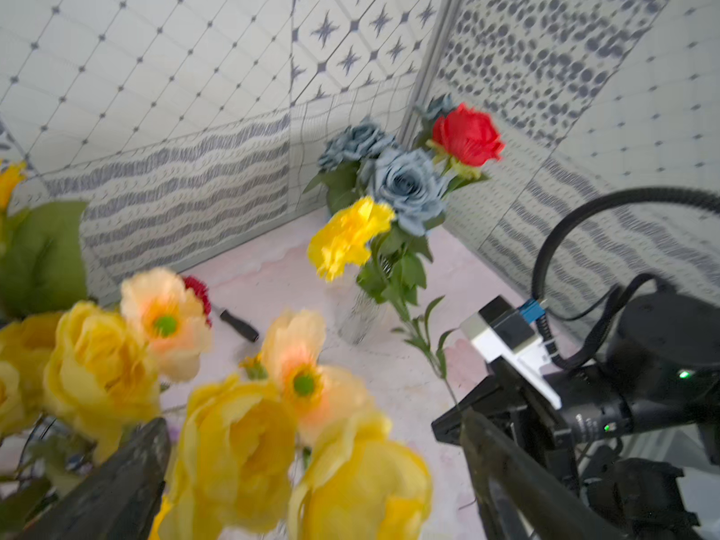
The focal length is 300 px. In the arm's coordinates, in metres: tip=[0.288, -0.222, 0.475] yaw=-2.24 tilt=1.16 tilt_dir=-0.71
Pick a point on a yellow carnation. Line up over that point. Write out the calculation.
Yellow carnation: pixel (339, 242)
Where the gripper would land: (310, 452)
Error right in the image ≈ 0.022 m
Error up in the image ≈ 0.138 m
Image right, in the arm's axes = (cos(yaw), sin(yaw)) = (cos(-2.24), sin(-2.24)) = (-0.620, -0.784)
Image up, in the arm's axes = (-sin(yaw), cos(yaw)) = (0.784, -0.620)
Move = error right · image right + error up · image up = 0.022 · (-0.620, -0.784) + 0.138 · (0.784, -0.620) = (0.095, -0.103) m
New position = tip + move = (0.288, -0.222) + (0.095, -0.103) = (0.383, -0.325) m
Distance to move = √(0.095² + (-0.103)²) = 0.140 m
Lined up to begin with (within 0.02 m)? 0.140 ≥ 0.02, so no
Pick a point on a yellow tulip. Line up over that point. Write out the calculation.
Yellow tulip: pixel (102, 392)
Where the gripper would land: (310, 452)
Error right in the image ≈ -0.088 m
Error up in the image ≈ 0.020 m
Image right, in the arm's axes = (cos(yaw), sin(yaw)) = (cos(-2.24), sin(-2.24)) = (-0.620, -0.784)
Image up, in the arm's axes = (-sin(yaw), cos(yaw)) = (0.784, -0.620)
Move = error right · image right + error up · image up = -0.088 · (-0.620, -0.784) + 0.020 · (0.784, -0.620) = (0.070, 0.057) m
New position = tip + move = (0.288, -0.222) + (0.070, 0.057) = (0.358, -0.165) m
Distance to move = √(0.070² + 0.057²) = 0.090 m
Lined up to begin with (within 0.02 m)? 0.090 ≥ 0.02, so no
